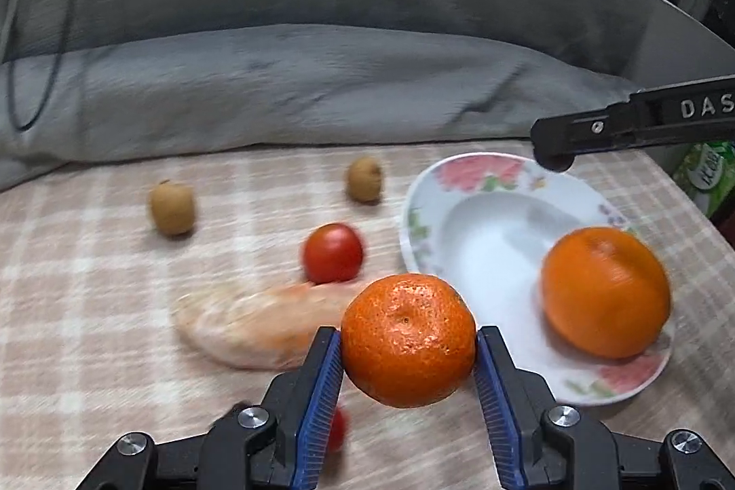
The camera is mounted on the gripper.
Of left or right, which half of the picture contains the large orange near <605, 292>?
Right.
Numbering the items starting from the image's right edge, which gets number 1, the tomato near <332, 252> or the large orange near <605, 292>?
The large orange.
